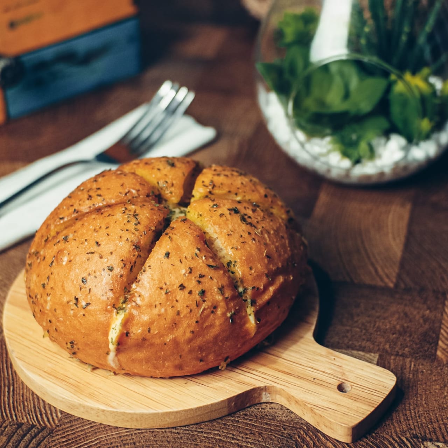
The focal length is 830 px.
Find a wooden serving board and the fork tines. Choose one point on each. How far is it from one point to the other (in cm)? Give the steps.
Wooden serving board: pixel (210, 390), depth ≈ 38.0 cm
Fork tines: pixel (158, 116), depth ≈ 56.9 cm
Offset across the image ≈ 15.5 cm
Depth offset = 56.9 - 38.0 = 18.9 cm
Straight-line distance = √(offset across the image² + depth offset²) = √(15.5² + 18.9²) = 24.4 cm
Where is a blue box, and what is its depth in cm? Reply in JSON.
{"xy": [75, 67], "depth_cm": 62.0}
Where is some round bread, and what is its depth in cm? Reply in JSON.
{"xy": [164, 267], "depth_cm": 36.9}
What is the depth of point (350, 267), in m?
0.465
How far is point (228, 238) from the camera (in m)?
0.381
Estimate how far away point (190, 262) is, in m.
0.371
